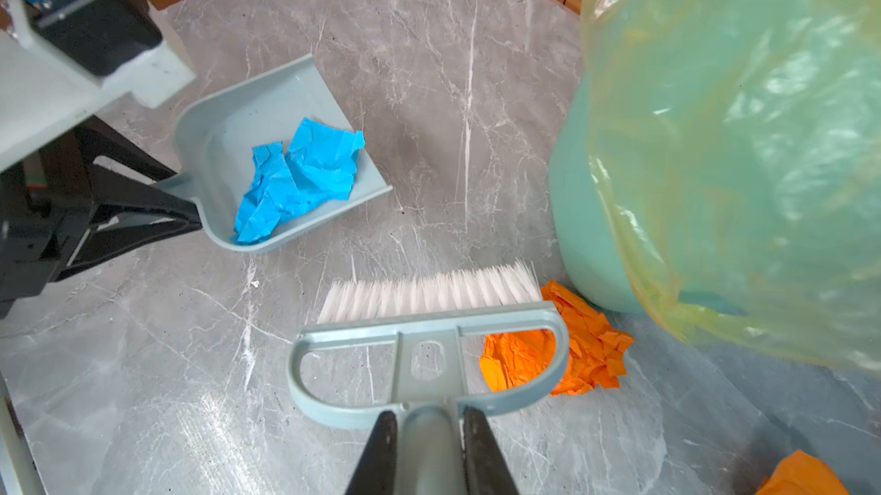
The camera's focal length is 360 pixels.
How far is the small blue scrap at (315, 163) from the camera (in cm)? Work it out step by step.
Real size ≈ 8.9 cm
Endpoints: (242, 201), (364, 139)
Size in pixels = √((364 − 242)² + (201 − 139)²) = 137 px
Distance from the camera = focal length × real size ÷ size in pixels = 360 × 8.9 ÷ 137 = 23.4 cm
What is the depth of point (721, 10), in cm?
11.7
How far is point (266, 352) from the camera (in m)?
0.314
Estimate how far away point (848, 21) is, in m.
0.092
